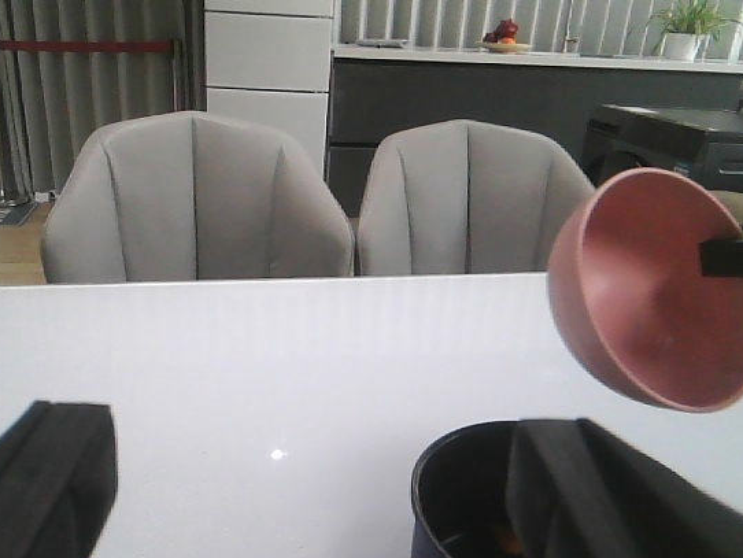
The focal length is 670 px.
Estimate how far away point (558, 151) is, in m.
1.233
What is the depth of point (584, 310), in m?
0.338
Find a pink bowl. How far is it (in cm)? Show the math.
Location: (665, 332)
Opposite edges: (653, 169), (653, 403)
Size in pixels = 403 - 169 = 234 px
Physical size ≈ 12.7 cm
Distance = focal length · physical size / size in pixels = 670 · 12.7 / 234 = 36.4 cm
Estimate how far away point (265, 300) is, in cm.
83.8
